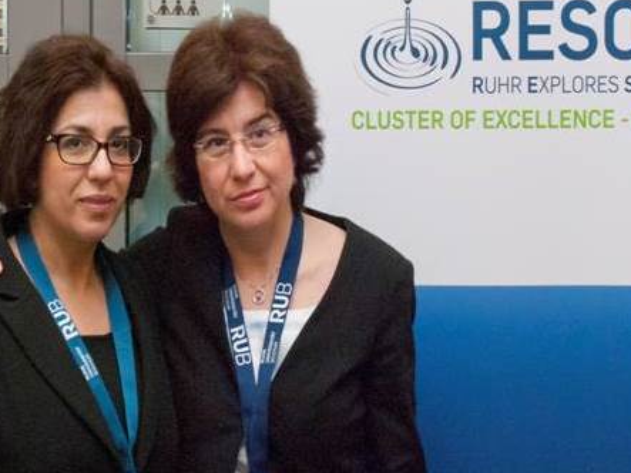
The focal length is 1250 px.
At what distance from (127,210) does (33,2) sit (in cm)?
60

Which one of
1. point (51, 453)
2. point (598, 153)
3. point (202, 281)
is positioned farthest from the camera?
point (598, 153)

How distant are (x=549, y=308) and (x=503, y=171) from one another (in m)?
0.36

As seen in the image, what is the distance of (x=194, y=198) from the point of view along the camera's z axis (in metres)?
2.58

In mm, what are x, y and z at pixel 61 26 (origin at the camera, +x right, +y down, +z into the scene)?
(-674, -558, 3327)

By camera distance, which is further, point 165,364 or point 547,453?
point 547,453

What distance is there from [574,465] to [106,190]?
153cm

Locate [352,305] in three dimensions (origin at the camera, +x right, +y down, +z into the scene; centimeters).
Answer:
(7, 14, 244)

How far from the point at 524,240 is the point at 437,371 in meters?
0.40

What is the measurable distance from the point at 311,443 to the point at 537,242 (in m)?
1.02

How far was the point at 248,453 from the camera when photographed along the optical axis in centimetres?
237

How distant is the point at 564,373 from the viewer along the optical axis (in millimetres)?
3148

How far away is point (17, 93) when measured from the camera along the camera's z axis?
223 centimetres

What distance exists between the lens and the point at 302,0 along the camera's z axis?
3.16 m

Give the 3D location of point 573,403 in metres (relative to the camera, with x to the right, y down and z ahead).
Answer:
(0.65, 0.42, 3.15)

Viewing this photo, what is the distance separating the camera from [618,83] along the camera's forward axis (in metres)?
3.13

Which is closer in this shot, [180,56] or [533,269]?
[180,56]

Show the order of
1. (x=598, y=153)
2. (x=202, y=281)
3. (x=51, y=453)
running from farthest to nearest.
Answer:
(x=598, y=153), (x=202, y=281), (x=51, y=453)

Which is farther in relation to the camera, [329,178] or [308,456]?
[329,178]

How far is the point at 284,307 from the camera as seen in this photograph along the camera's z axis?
2.43 m

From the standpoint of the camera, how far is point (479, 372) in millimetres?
3161

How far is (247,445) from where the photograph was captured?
2.37 metres

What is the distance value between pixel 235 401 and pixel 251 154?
47cm
